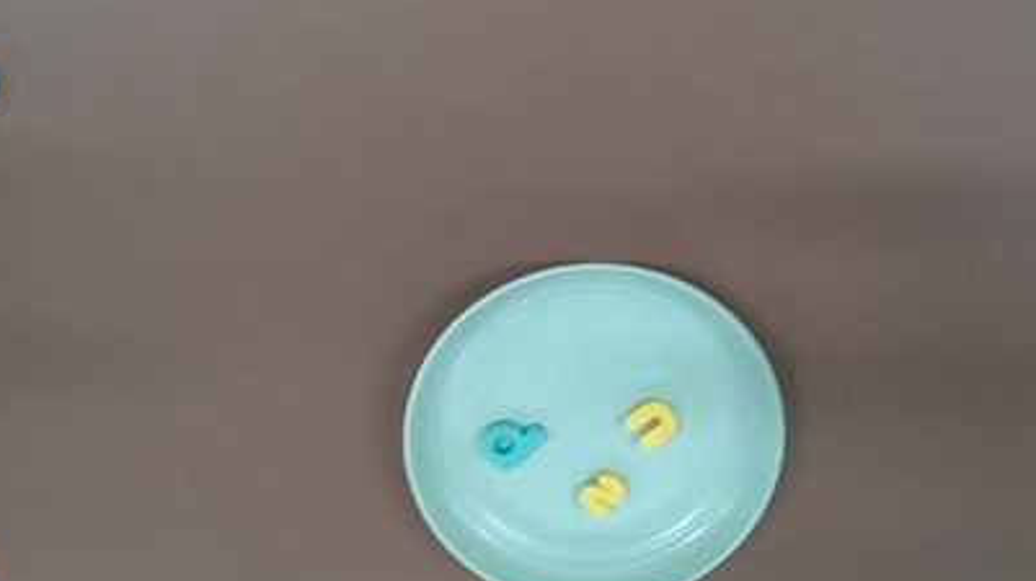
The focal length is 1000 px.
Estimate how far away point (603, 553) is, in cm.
55.9
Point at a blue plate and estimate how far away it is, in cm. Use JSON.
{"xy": [595, 411], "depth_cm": 54.0}
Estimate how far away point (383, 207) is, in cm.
51.5
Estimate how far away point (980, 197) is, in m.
0.510
